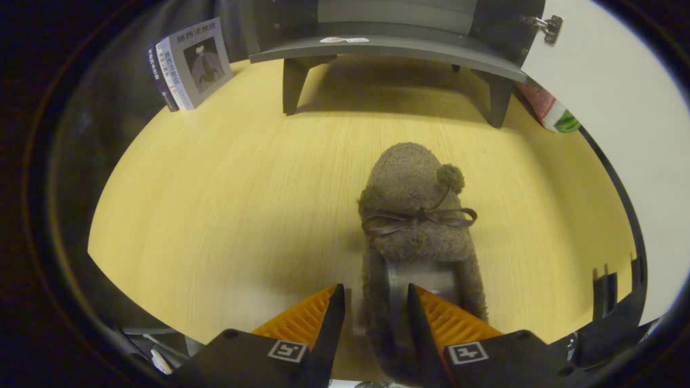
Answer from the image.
Distance of the surface at <505, 67> from the lens?
0.177 meters
Which is nearer to us in this shot, the surface at <470, 168> or the surface at <277, 116>?
The surface at <470, 168>
Hey, which is nearer the camera, the surface at <337, 49> or the surface at <393, 142>?
The surface at <337, 49>
Estimate depth: the surface at <348, 166>.
0.243 meters
the depth at the surface at <229, 161>?
0.266 meters
I want to know how far the surface at <337, 49> is from the surface at <393, 142>.
0.146 meters
